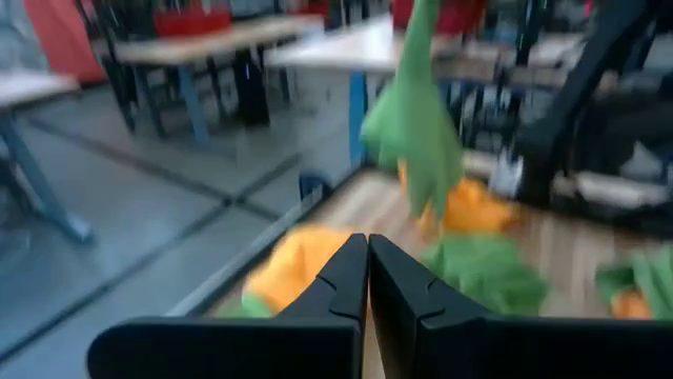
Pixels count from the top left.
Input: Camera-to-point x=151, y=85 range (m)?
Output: Close to 3.38 meters.
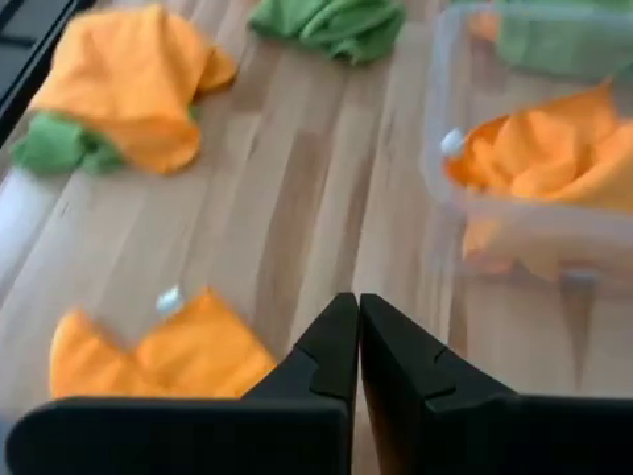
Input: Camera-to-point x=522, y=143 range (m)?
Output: Close to 0.33 meters.
